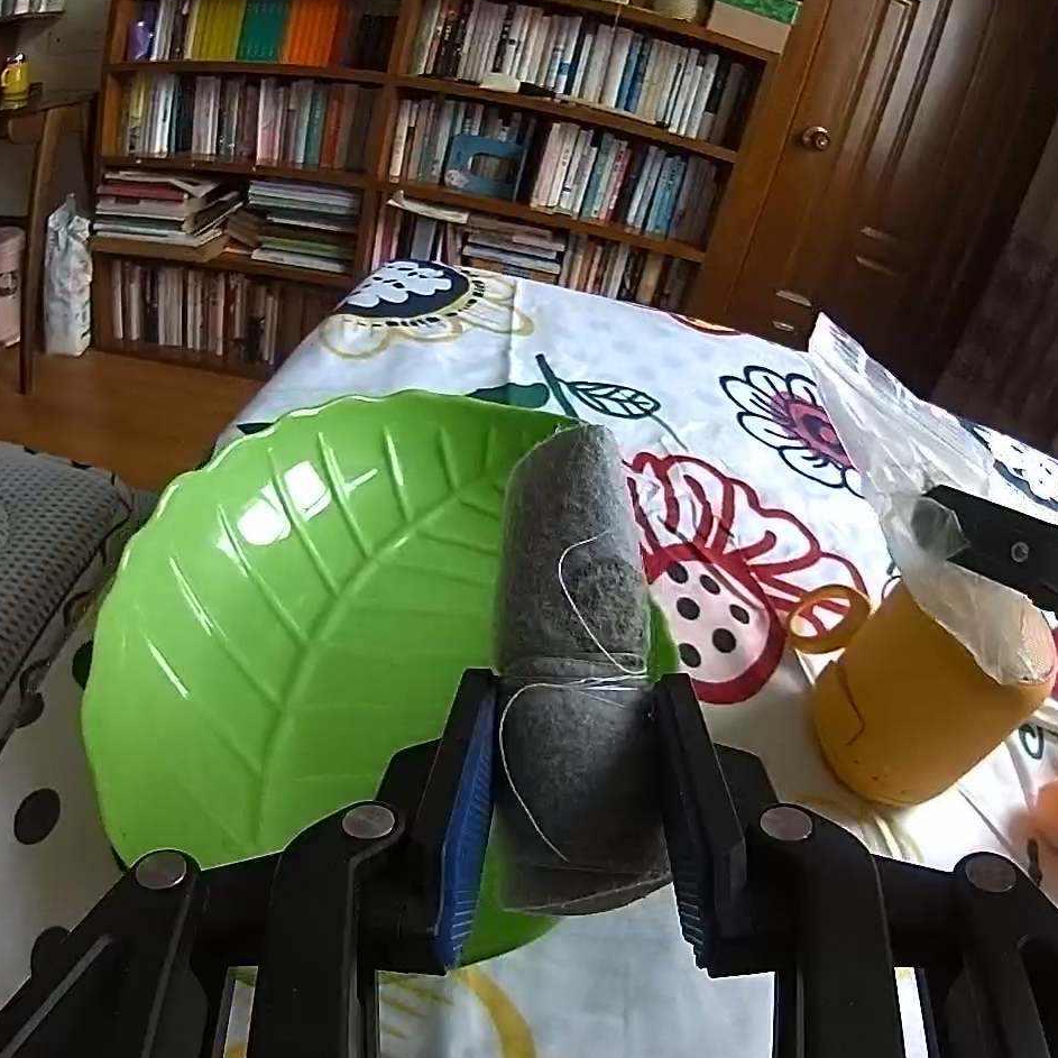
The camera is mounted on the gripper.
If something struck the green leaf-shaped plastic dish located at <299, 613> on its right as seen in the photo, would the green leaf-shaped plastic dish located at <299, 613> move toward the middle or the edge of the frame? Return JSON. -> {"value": "the edge"}
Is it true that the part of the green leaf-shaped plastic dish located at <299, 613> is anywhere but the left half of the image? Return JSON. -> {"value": "no"}
